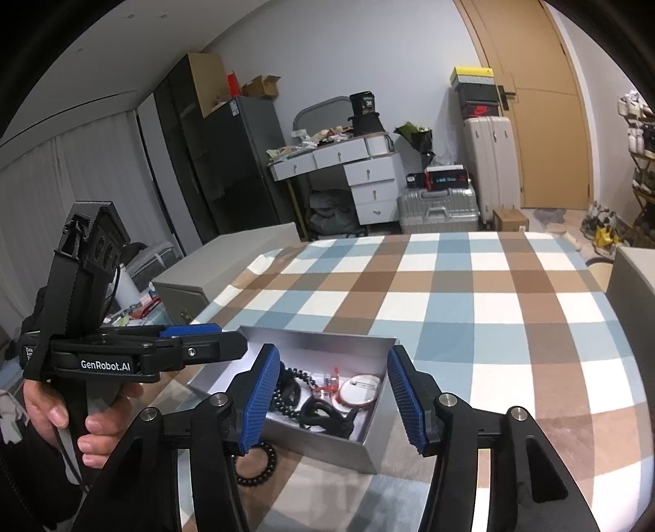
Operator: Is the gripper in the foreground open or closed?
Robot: The gripper is open, with its two jaws held apart.
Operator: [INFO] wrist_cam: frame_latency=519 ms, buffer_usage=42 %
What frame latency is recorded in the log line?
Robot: The recorded frame latency is 519 ms.
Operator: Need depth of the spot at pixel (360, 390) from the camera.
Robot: 8in
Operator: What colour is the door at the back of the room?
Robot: The door is a light brown, wood-like colour.
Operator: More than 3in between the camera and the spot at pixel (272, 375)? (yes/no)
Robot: yes
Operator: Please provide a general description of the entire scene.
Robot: The photograph shows a room in which a table with a checked cloth holds an open container of bracelets and other small items. A hand holding a second gripper device is visible on the left, and the jaws of the camera's own gripper occupy the foreground. A white desk, a suitcase, a door and a shoe rack stand in the background.
